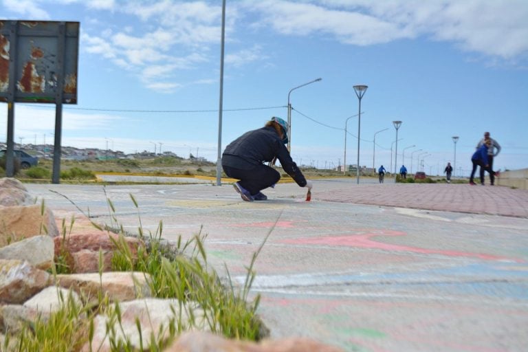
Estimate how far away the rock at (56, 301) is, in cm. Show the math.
Edges: (24, 306), (76, 292)
Actual size ≈ 19.6 cm
Apparent size = sqrt((76 - 24)^2 + (306 - 292)^2) = 54 px
Focal length ≈ 470 px
Depth = focal length * actual size / apparent size = 470 * 19.6 / 54 = 170.6 cm
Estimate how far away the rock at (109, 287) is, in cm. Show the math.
Edges: (56, 280), (151, 280)
Actual size ≈ 37.3 cm
Apparent size = 151 - 56 = 95 px
Depth = focal length * actual size / apparent size = 470 * 37.3 / 95 = 184.5 cm
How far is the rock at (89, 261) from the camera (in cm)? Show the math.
Edges: (72, 257), (112, 255)
Actual size ≈ 19.6 cm
Apparent size = sqrt((112 - 72)^2 + (257 - 255)^2) = 40 px
Depth = focal length * actual size / apparent size = 470 * 19.6 / 40 = 230.3 cm
